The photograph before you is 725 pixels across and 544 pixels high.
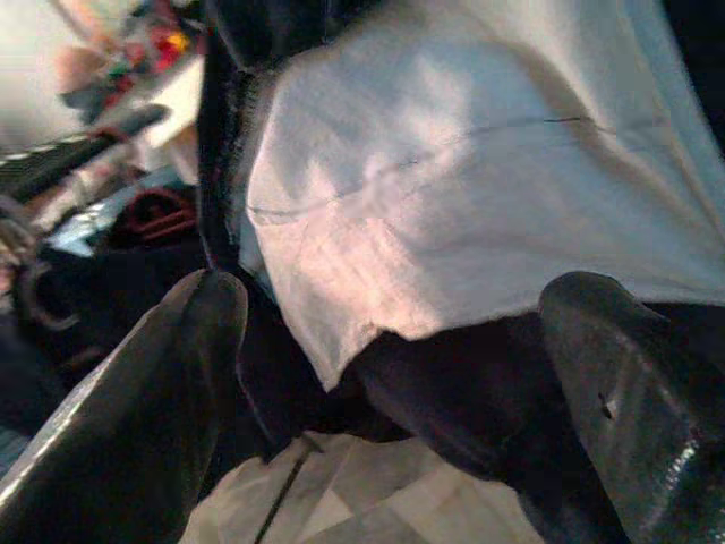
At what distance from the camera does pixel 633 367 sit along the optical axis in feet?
0.219

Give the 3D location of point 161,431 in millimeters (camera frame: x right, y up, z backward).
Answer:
(-28, -22, -62)

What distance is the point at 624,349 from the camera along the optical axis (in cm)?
6.9

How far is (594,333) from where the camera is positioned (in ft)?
0.256

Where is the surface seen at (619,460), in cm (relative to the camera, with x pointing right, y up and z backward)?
(4.0, -3.0, -7.2)

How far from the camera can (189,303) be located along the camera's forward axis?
3.06 inches

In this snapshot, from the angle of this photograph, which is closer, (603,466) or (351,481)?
(603,466)

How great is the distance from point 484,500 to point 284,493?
406 mm

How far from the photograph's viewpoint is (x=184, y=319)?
0.073m

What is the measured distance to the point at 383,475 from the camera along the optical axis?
35.72 inches

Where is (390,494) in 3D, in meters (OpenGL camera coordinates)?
(0.044, -0.438, -0.883)

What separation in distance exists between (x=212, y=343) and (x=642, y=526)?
0.239 feet

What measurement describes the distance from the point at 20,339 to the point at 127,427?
19.04 inches

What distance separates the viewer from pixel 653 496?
6.4 centimetres

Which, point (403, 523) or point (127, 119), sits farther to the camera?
point (403, 523)

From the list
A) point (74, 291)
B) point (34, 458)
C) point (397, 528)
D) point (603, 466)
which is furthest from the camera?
point (397, 528)

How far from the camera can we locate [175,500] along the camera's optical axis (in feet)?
0.220

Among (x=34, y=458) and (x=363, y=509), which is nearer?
(x=34, y=458)

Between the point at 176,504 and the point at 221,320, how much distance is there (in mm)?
30

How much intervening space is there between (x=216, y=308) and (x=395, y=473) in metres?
0.916

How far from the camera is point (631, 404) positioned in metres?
0.068

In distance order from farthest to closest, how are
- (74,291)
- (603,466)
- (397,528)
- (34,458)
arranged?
(397,528) → (74,291) → (603,466) → (34,458)
